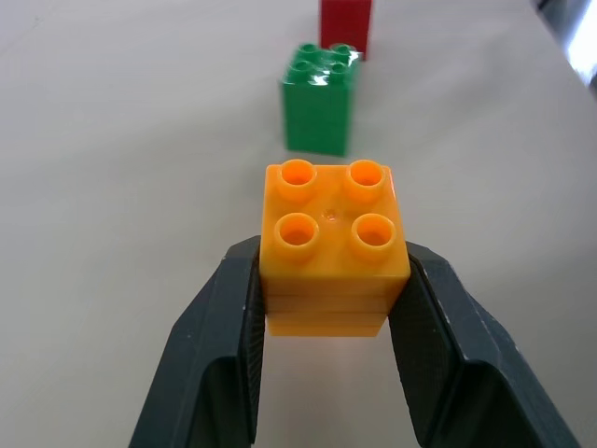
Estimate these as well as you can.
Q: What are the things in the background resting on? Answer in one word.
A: Table
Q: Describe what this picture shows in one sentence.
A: A black gripper holds an orange toy block with four studs above a pale surface, with a green block and a red block further back.
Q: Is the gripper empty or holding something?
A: Holding something
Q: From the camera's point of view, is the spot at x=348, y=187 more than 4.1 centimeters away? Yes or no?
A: Yes
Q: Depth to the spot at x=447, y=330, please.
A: 6.4 centimeters from the camera.
